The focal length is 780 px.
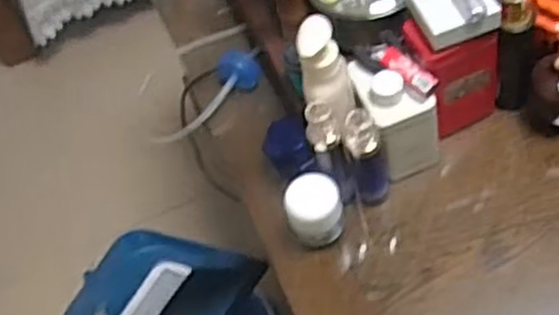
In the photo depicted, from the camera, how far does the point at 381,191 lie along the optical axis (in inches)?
42.16

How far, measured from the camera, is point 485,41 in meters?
0.998

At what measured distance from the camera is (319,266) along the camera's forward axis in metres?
1.042

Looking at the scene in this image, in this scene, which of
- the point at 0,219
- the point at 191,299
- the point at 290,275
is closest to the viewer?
the point at 290,275

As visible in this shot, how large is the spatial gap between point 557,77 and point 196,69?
0.620 m

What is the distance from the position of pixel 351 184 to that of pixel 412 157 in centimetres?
9.2

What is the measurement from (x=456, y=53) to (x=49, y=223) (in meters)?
1.021

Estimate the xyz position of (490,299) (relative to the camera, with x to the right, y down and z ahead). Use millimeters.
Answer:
(265, 178, 969)

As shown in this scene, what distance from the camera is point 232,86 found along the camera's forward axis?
1.226 metres

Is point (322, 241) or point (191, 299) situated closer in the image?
point (322, 241)

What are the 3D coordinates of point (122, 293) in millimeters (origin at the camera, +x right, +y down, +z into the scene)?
(-209, 182, 1105)

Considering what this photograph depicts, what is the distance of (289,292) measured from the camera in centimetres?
102.6

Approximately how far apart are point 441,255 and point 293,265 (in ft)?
0.653

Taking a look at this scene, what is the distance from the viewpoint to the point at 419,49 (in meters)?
1.005

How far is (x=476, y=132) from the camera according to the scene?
1132 mm

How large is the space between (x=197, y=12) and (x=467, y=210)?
0.612 m

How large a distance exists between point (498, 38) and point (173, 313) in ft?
2.237

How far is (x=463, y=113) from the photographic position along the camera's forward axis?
1.078 meters

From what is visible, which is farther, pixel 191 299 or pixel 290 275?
pixel 191 299

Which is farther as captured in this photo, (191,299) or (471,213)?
(191,299)

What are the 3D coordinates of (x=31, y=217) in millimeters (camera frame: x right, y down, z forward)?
(-505, 122, 1703)

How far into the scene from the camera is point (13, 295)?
168.7cm

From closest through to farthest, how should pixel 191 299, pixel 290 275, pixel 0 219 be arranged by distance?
pixel 290 275 < pixel 191 299 < pixel 0 219
